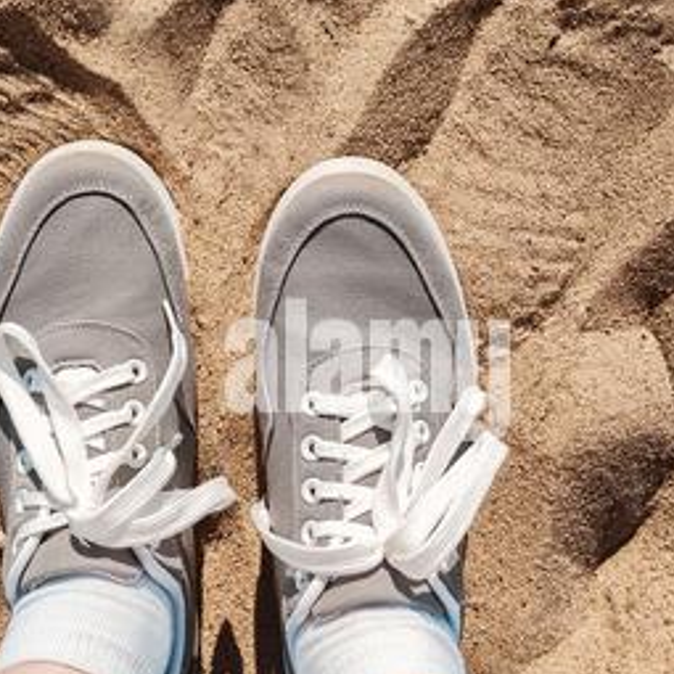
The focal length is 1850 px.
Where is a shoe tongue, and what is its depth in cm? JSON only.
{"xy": [384, 577], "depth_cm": 79.6}
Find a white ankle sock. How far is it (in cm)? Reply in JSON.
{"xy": [101, 638], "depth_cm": 75.8}
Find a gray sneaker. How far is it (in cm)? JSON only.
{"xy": [93, 384], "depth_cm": 83.7}
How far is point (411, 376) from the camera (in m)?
0.850
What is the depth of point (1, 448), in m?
0.829
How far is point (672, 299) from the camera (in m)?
0.822
